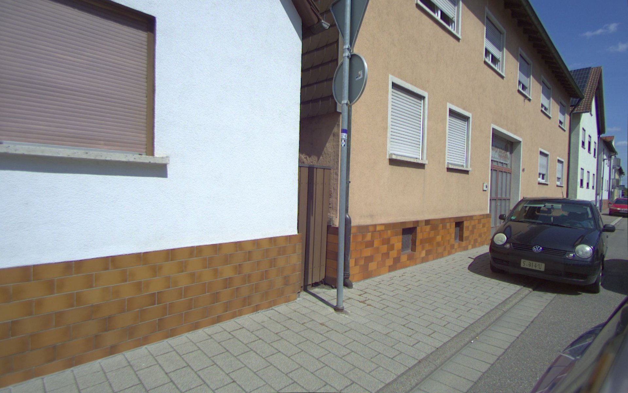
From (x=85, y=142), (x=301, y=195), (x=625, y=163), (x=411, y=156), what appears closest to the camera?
(x=85, y=142)

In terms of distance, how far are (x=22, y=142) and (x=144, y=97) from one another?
96 centimetres

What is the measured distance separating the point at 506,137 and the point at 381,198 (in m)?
8.03

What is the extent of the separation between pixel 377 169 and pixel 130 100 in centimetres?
381

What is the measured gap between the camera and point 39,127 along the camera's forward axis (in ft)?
7.96

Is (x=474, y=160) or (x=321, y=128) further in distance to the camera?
(x=474, y=160)

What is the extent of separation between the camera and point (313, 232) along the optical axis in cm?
460

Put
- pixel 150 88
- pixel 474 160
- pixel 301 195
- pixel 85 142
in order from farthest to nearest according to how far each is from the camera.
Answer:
pixel 474 160 > pixel 301 195 > pixel 150 88 > pixel 85 142

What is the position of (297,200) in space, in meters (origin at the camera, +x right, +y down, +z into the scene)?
(-0.16, 0.10, 4.21)

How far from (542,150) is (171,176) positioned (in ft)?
51.6

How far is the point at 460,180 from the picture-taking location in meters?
7.88

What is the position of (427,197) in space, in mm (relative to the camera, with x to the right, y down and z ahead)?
(2444, 95, 6741)

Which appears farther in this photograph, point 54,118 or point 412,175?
point 412,175

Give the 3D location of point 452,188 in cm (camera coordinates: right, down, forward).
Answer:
(334, -9, 758)

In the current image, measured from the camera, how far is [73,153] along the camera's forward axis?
245cm

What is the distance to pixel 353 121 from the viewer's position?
499cm

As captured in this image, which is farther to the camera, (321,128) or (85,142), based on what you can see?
(321,128)

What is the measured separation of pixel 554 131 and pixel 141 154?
59.8 ft

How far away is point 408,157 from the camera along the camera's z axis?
601 centimetres

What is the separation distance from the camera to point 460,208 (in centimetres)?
794

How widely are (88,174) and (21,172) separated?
0.40 meters

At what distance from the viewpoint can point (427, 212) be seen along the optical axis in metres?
6.76

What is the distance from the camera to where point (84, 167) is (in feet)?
8.48
